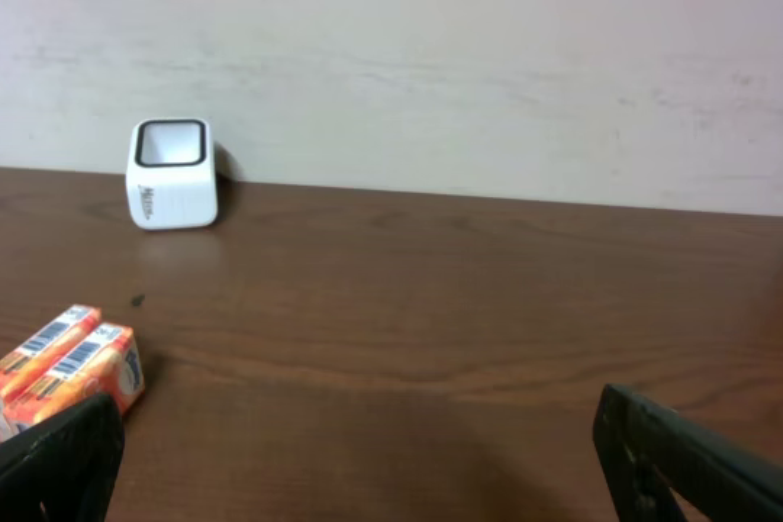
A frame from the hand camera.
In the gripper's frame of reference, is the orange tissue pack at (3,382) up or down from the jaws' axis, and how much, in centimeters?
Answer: 8.9 down
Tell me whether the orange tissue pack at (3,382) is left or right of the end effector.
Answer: left
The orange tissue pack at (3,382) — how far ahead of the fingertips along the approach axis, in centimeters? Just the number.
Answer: 12.3
